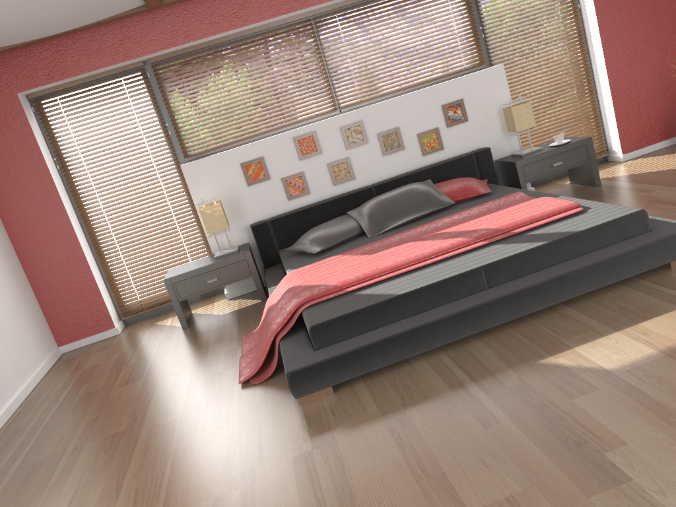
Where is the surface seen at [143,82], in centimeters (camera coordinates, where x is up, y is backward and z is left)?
(143, -490, 163)

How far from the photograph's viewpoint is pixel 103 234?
5065 millimetres

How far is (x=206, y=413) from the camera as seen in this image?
2994 millimetres

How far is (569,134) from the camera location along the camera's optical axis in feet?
18.4

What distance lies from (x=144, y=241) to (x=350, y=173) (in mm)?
1895

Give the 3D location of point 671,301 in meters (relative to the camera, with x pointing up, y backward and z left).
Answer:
(-0.22, -2.65, -1.51)

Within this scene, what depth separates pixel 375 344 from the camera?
9.00 ft

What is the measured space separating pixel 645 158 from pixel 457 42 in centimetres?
204

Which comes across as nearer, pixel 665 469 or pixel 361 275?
pixel 665 469

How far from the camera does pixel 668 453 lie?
175cm

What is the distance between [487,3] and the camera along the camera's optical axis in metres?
5.24

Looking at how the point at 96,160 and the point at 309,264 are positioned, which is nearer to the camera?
the point at 309,264

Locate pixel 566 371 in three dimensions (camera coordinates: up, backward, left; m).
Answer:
(-0.48, -2.35, -0.92)

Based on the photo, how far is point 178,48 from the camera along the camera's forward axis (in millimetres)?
4824

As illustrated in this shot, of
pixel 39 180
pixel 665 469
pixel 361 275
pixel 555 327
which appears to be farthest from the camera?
pixel 39 180

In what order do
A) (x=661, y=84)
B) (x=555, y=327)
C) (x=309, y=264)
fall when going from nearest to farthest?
(x=555, y=327) < (x=309, y=264) < (x=661, y=84)

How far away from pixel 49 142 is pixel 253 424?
3398 mm

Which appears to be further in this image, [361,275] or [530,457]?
[361,275]

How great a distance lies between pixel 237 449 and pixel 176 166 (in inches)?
123

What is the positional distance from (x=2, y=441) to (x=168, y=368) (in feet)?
3.34

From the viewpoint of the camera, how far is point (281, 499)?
2.11m

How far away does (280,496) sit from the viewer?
2.13 metres

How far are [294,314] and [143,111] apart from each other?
2.71m
